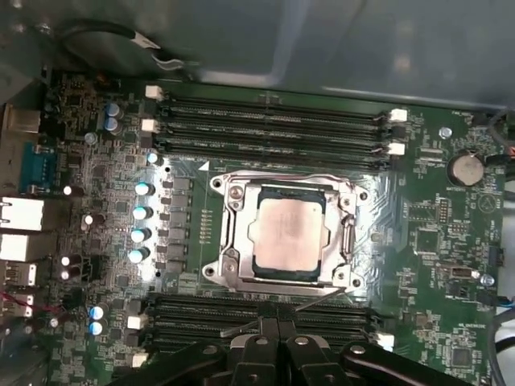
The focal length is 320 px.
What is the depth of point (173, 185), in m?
0.20
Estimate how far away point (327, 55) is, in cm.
16.1
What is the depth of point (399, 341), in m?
0.21
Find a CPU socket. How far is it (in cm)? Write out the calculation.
Location: (286, 239)
Edges: (222, 229), (353, 237)
Apparent size = √((353 − 222)² + (237 − 229)²) = 131 px
Real size ≈ 8.3 cm
Distance = focal length × real size / apparent size = 320 × 8.3 / 131 = 20.3 cm
